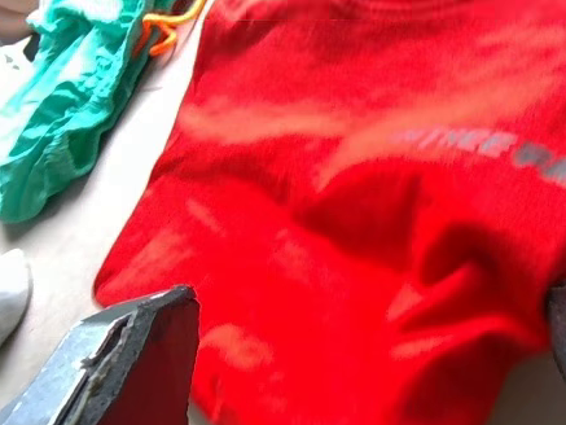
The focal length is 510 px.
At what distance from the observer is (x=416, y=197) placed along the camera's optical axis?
0.126 metres

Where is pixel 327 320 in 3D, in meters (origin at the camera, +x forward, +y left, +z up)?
(0.143, -0.012, -0.031)

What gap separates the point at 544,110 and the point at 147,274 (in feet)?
0.566

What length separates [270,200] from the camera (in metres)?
0.189

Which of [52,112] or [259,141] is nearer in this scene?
[259,141]

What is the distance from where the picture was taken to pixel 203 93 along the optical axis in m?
0.273

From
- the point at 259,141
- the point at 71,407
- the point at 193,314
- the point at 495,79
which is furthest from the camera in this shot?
the point at 259,141

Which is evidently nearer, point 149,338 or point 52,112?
point 149,338

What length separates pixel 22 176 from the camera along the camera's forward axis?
1.419 feet

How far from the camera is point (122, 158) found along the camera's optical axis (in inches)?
14.12

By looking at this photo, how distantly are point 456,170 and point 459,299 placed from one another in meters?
0.031

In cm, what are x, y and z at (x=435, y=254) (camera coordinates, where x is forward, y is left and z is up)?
(11.4, -3.5, -1.0)

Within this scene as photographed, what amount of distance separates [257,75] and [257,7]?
4.2 cm

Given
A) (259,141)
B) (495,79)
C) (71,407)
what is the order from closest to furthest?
(71,407) < (495,79) < (259,141)

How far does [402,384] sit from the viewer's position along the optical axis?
0.340 ft

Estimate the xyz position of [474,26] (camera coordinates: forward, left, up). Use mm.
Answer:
(149, -56, 55)

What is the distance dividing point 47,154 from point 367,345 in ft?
1.162

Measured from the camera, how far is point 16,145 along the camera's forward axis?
1.458 ft

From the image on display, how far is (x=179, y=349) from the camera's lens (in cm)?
8.7

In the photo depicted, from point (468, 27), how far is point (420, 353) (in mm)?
101

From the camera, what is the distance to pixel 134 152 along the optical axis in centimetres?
35.0

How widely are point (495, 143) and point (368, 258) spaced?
48 mm

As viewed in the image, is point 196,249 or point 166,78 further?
point 166,78
